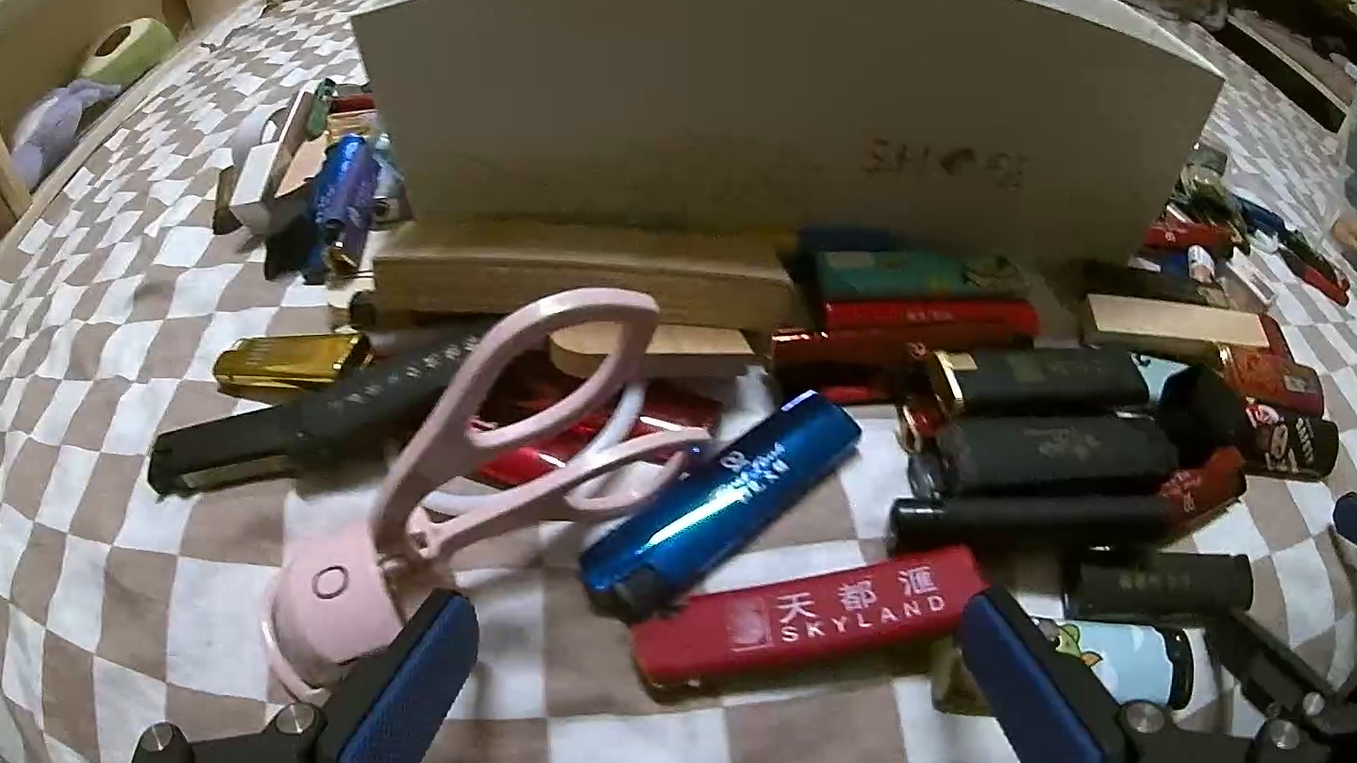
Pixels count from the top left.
Question: Is the width of the blue lighter at column 720, row 504 greater than 0.37 inches?
Answer: Yes

Question: What 3D move in camera directions (left/right, up/down, forward/back) takes the red SKYLAND lighter at column 809, row 616 to the position of the white cardboard box at column 720, row 94? (Unit: inches) No need to be exact. Count right and up and forward as positive.
Answer: [-1, 5, 1]

Question: In the image, going from the blue lighter at column 720, row 504 to the white cardboard box at column 720, row 94, is the direction up or down?
Answer: up

